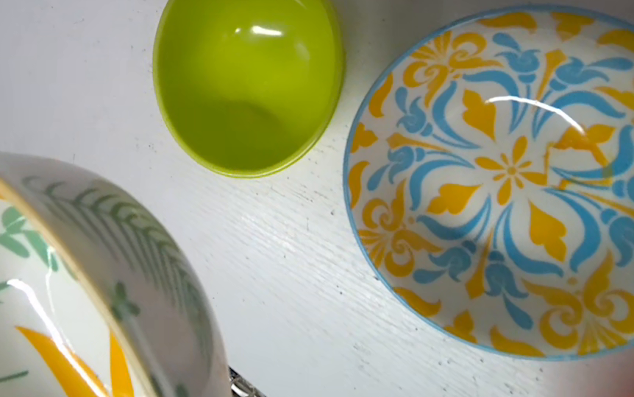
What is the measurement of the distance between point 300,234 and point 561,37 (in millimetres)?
171

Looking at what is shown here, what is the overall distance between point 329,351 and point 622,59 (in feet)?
0.68

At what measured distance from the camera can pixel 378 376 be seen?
1.039 ft

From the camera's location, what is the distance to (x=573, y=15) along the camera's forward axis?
190 mm

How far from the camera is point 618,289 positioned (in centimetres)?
21.1

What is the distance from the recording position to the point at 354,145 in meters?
0.21

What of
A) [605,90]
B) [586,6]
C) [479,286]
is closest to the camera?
[605,90]

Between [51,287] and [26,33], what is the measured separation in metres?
0.31

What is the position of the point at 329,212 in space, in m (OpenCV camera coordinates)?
(0.005, 0.007, 0.308)

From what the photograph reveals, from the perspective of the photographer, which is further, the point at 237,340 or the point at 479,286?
the point at 237,340

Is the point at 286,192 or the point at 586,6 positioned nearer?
the point at 586,6

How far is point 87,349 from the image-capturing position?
0.15 meters

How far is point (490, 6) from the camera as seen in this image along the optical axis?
0.26 m

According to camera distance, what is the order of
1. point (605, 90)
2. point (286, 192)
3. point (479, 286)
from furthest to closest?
1. point (286, 192)
2. point (479, 286)
3. point (605, 90)

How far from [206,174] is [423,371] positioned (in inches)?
6.63

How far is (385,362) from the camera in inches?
12.38

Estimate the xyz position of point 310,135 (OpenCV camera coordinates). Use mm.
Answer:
(-5, -29, 249)

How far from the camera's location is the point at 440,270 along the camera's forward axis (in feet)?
0.76

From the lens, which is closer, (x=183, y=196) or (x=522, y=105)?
(x=522, y=105)

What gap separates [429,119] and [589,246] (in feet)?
0.24

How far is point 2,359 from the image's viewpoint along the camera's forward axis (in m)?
0.14

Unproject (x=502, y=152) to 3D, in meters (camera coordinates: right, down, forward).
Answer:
(0.074, -0.020, 0.232)

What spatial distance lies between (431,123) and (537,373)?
0.459 feet
